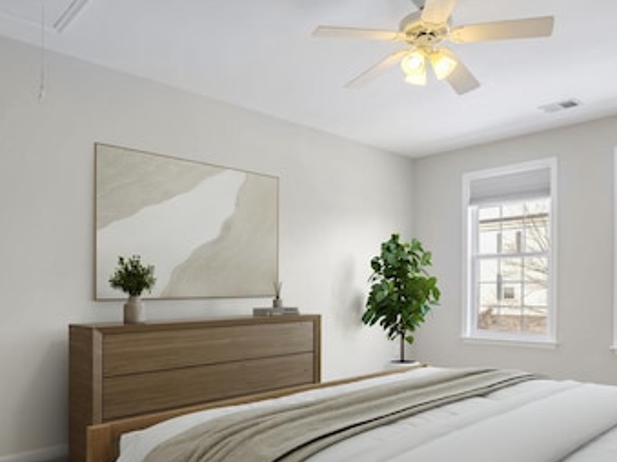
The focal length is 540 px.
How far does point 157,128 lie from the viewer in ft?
13.2

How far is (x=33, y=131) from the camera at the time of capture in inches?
134

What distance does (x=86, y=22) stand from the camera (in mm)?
3182

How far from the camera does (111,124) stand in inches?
149

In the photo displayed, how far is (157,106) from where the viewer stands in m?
4.04

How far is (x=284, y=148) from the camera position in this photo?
16.1 feet

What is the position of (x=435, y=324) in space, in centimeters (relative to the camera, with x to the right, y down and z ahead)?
(136, 102, 575)

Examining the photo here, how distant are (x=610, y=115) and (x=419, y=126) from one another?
1552 millimetres

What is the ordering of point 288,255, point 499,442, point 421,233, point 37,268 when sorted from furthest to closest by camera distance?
point 421,233
point 288,255
point 37,268
point 499,442

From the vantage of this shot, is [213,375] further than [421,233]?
No

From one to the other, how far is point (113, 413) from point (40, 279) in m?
0.99

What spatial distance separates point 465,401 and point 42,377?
8.51 ft

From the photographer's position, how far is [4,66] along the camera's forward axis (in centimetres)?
333

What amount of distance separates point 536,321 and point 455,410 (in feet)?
11.2

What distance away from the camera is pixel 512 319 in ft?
17.4

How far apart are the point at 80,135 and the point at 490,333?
4.16m

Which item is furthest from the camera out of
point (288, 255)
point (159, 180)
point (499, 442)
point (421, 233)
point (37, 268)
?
point (421, 233)

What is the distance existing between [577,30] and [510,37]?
944mm

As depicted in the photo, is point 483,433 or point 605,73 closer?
point 483,433

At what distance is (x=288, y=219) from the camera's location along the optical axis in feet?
16.0

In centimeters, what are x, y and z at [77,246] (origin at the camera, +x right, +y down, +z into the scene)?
(-154, 11, 354)

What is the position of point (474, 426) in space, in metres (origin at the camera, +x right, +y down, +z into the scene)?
(0.57, 0.68, 1.82)

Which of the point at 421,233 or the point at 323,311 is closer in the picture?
the point at 323,311
